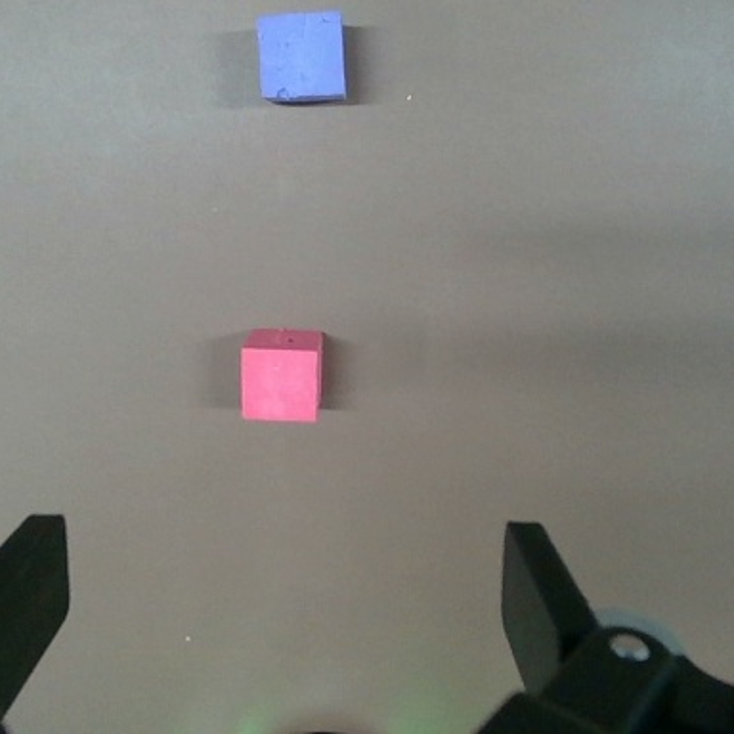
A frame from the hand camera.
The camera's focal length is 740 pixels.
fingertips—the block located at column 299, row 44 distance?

44 centimetres

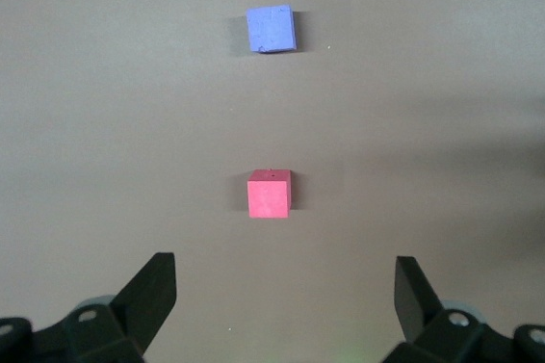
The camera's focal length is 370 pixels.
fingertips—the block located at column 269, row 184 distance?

40 centimetres

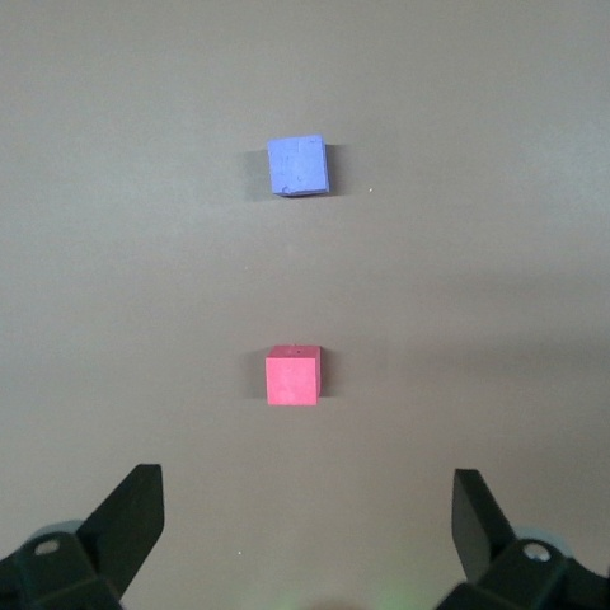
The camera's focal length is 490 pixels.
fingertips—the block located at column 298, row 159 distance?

44 centimetres

